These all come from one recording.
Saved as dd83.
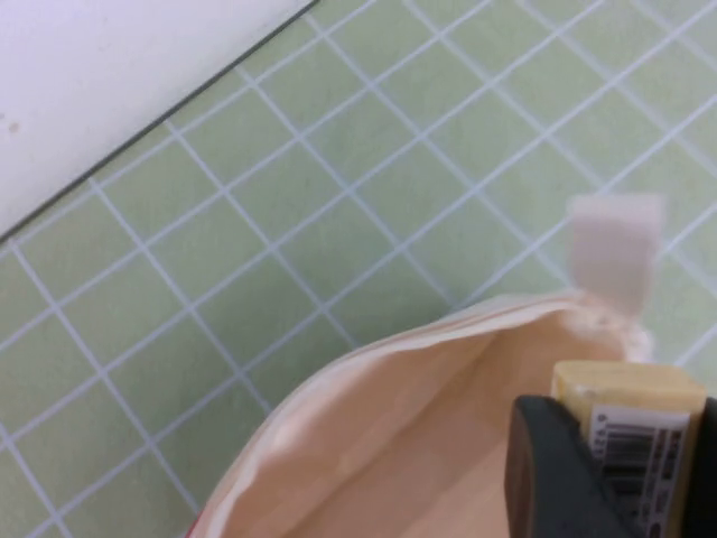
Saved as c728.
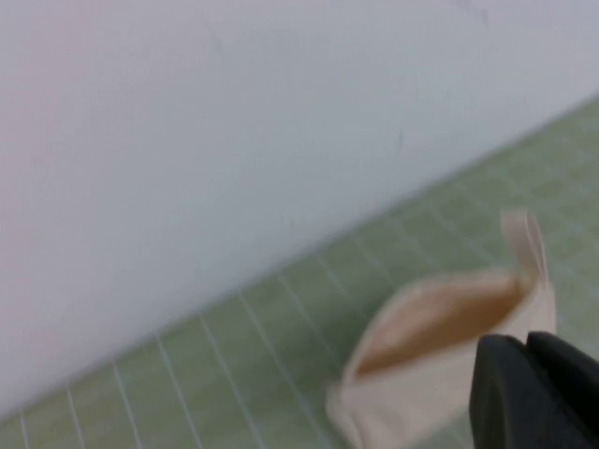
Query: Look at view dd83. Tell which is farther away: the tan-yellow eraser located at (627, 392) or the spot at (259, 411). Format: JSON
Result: {"answer": "spot at (259, 411)"}
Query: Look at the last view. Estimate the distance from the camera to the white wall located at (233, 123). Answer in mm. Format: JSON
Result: {"answer_mm": 501}
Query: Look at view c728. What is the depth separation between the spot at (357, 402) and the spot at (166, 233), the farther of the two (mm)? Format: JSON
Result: {"answer_mm": 123}
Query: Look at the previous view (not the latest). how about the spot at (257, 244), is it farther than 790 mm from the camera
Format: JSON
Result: {"answer": false}
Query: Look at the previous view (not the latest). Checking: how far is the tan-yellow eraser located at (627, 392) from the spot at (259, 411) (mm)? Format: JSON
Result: {"answer_mm": 234}
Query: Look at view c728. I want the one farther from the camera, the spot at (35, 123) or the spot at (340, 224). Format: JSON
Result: {"answer": "spot at (340, 224)"}
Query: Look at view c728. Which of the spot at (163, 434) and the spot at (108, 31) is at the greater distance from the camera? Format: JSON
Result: {"answer": "spot at (163, 434)"}
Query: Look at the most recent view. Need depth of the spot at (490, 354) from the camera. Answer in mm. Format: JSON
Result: {"answer_mm": 102}
